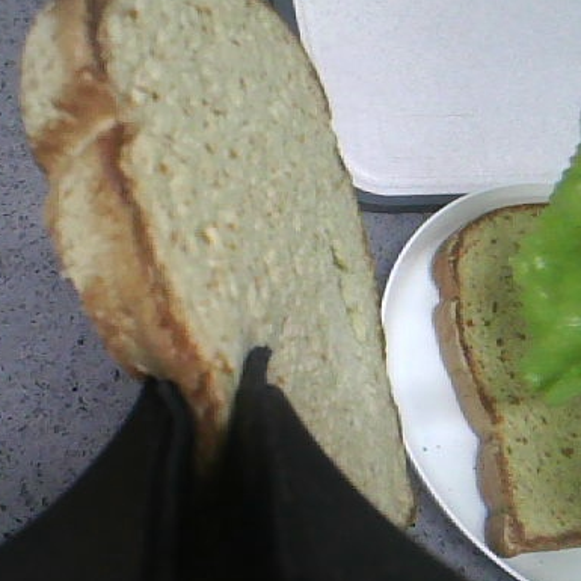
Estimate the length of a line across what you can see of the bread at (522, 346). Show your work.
Real span ~ 13.3 cm
Edges: (490, 212), (570, 545)
Apparent span = sqrt((570 - 490)**2 + (545 - 212)**2) = 342 px
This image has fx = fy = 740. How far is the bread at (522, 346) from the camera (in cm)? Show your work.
Distance from the camera = focal length * real span / apparent span = 740 * 13.3 / 342 = 28.8 cm
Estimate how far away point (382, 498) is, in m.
0.172
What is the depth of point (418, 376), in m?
0.300
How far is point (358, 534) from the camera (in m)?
0.077
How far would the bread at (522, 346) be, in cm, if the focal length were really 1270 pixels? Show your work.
Distance from the camera = focal length * real span / apparent span = 1270 * 13.3 / 342 = 49.4 cm
